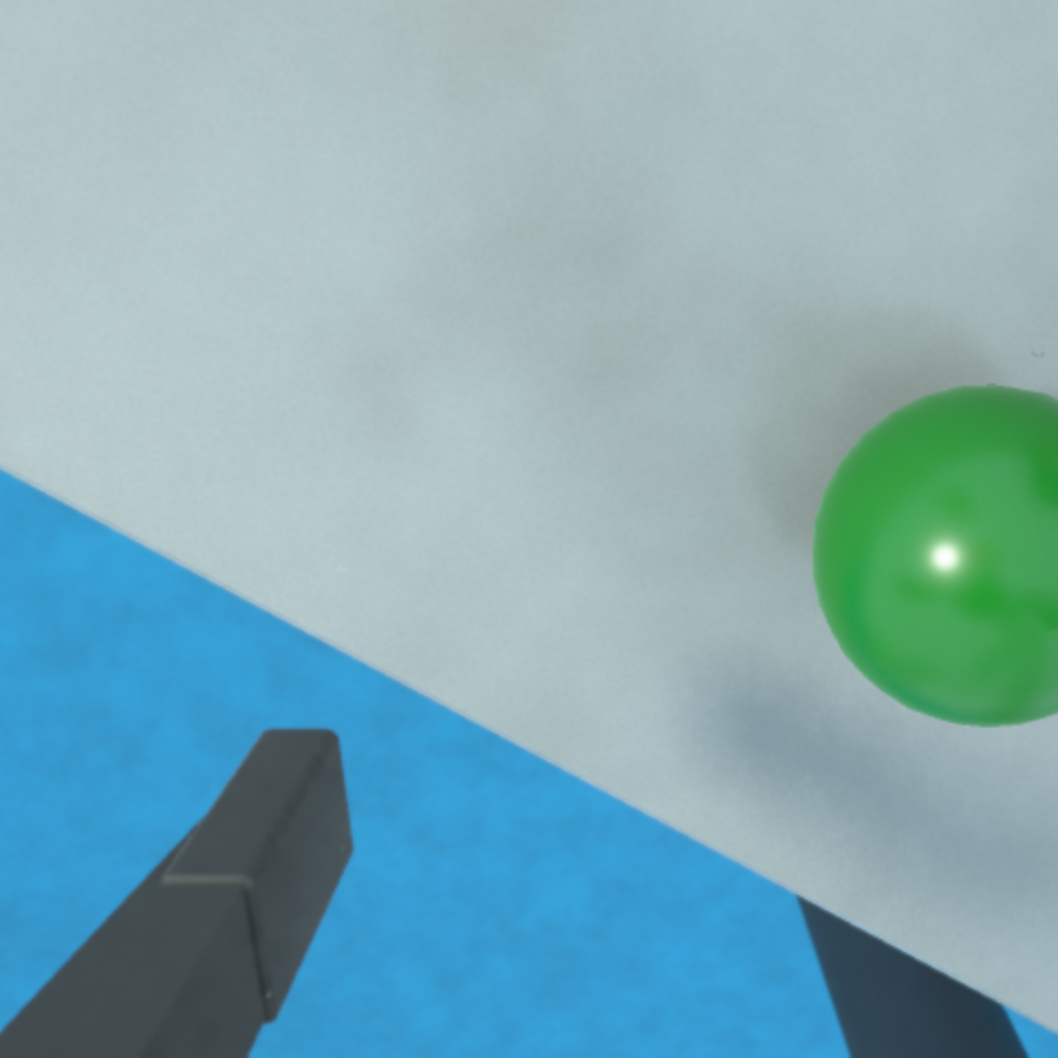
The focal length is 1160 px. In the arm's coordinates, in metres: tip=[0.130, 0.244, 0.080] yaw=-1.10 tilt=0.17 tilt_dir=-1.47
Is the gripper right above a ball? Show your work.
Ball: pixel (988, 556)
Where the gripper would land: (695, 532)
Gap right in the picture ≈ 0.031 m
Gap up in the picture ≈ 0.015 m (measured in the arm's xy plane; from this camera angle, the point appears below the landing spot)
Picture right, in the arm's axes = (cos(yaw), sin(yaw)) = (cos(-1.10), sin(-1.10)) = (0.454, -0.891)
Picture up, in the arm's axes = (-sin(yaw), cos(yaw)) = (0.891, 0.454)
Move = gap right · picture right + gap up · picture up = 0.031 · (0.454, -0.891) + 0.015 · (0.891, 0.454) = (0.027, -0.021) m
Target = tip + move = (0.130, 0.244) + (0.027, -0.021) = (0.157, 0.223) m
Distance to move = √(0.027² + (-0.021)²) = 0.034 m
Lined up (within 0.02 m)? 0.034 ≥ 0.02, so no
